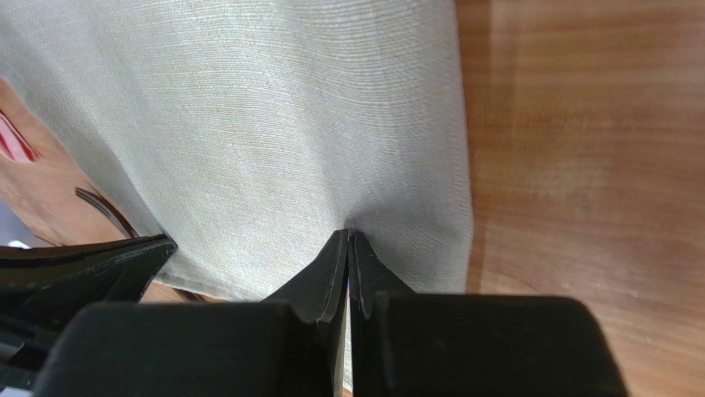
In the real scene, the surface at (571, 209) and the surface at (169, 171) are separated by 195 millimetres, point to point.
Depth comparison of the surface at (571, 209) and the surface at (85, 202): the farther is the surface at (85, 202).
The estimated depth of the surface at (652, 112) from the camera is 78 millimetres.
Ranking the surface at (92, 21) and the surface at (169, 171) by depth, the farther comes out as the surface at (169, 171).
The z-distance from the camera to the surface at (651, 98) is 76 millimetres.
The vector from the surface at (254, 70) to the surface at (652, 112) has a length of 116 millimetres.
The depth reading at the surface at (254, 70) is 128 millimetres.
